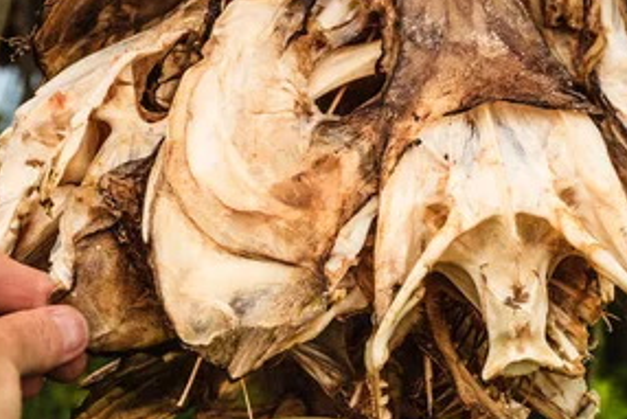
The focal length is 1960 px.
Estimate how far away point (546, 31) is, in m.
0.89
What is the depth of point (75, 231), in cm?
84.0
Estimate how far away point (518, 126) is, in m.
0.82
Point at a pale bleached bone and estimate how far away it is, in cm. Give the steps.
Position in the image: (505, 227)
Edges: (378, 270), (621, 187)
Apparent size = sqrt((621 - 378)^2 + (270 - 187)^2) = 257 px
Physical size ≈ 10.5 cm
Distance from the camera = focal length * physical size / apparent size = 1960 * 10.5 / 257 = 80.1 cm
